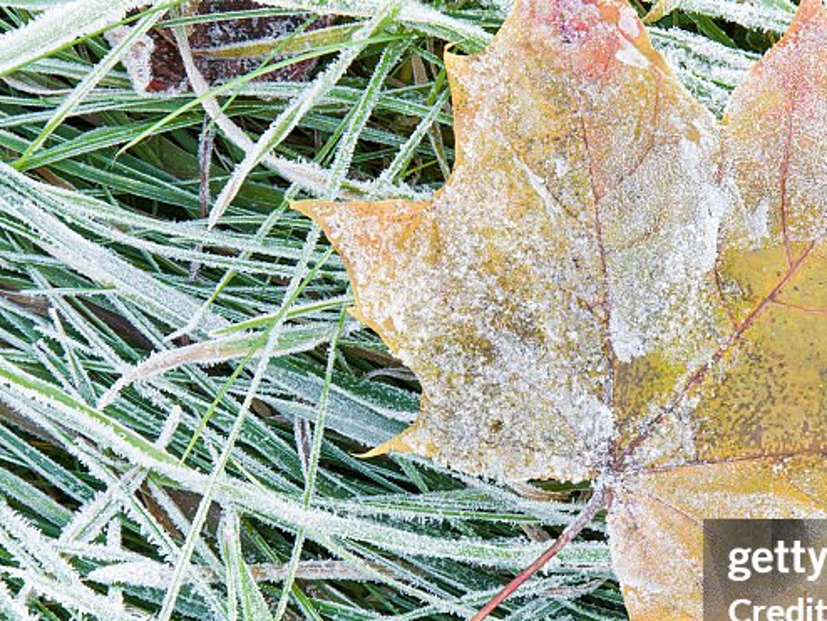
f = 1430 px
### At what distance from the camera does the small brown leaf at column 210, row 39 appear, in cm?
24.4 cm

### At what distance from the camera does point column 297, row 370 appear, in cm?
24.3 cm

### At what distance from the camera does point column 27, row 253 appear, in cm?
24.5 cm

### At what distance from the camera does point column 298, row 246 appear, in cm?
23.9 cm

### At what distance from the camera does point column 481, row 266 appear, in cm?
20.3 cm

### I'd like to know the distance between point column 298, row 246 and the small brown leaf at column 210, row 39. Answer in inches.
1.6 in

